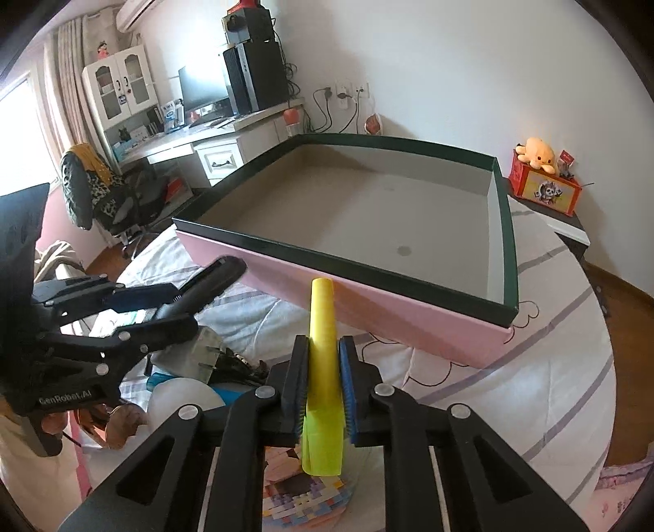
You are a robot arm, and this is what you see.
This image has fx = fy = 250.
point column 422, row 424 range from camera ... 6.0 cm
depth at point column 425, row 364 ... 14.3 cm
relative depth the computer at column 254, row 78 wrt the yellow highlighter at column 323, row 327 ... 70.5 cm
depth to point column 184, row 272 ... 24.1 cm
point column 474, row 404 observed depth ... 11.7 cm
